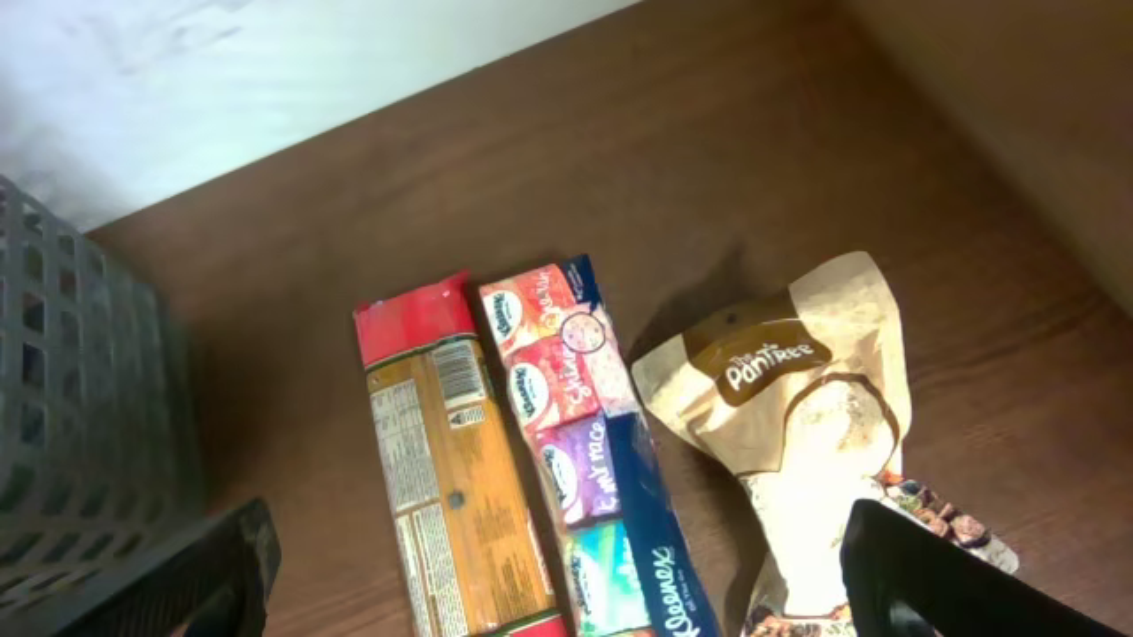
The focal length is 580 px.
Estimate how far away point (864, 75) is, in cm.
46.3
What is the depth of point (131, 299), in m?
0.407
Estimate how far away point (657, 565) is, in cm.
28.3
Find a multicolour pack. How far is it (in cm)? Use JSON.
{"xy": [627, 565], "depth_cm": 28.5}
